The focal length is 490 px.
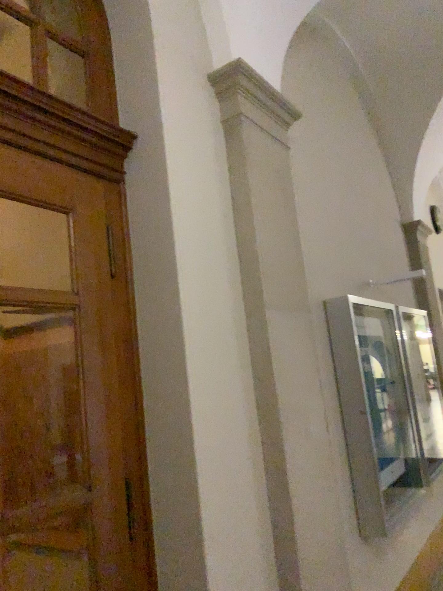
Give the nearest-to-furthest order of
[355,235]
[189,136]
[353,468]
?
[189,136] → [353,468] → [355,235]

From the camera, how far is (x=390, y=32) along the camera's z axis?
14.7ft

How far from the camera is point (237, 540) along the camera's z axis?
6.52 ft

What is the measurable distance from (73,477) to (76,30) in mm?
2383

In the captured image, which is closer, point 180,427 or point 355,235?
point 180,427

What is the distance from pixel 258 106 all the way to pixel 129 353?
1.49m

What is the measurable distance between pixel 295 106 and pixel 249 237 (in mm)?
1683

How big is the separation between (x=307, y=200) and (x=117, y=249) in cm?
168

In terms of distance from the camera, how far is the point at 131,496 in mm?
1915

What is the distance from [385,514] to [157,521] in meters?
2.37

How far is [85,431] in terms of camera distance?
5.81 feet

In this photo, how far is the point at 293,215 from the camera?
284cm

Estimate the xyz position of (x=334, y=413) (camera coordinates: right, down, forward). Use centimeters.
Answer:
(71, 77, 304)

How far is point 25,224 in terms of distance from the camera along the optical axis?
11.0 feet

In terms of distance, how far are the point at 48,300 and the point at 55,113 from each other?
71cm

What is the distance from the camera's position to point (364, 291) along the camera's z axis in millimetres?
4086

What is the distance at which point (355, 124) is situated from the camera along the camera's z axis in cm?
496

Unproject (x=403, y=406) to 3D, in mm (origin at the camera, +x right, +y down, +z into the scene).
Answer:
(1473, 941, 3939)

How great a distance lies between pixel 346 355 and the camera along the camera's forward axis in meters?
3.15

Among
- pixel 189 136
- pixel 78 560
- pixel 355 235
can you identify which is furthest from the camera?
pixel 355 235

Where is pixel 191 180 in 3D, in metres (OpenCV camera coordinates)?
(-0.13, -0.49, 2.21)

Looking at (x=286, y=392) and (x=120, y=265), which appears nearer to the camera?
(x=120, y=265)
